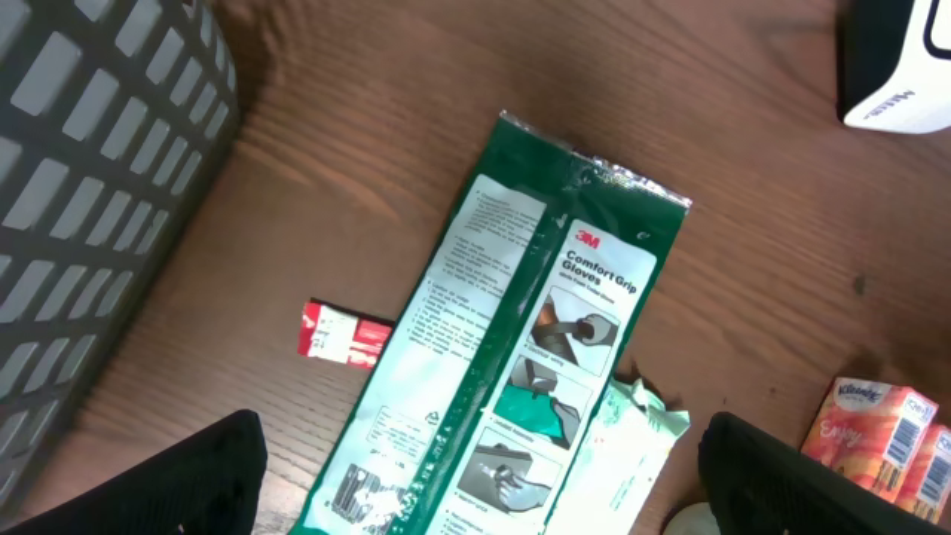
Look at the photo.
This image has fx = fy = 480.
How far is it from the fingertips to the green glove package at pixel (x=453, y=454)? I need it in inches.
8
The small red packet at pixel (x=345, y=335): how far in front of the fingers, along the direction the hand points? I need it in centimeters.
18
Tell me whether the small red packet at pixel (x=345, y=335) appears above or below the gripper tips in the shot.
above
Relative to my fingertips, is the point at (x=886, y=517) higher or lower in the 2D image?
lower
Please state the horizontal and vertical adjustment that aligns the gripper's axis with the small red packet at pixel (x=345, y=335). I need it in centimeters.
left: 8, down: 10
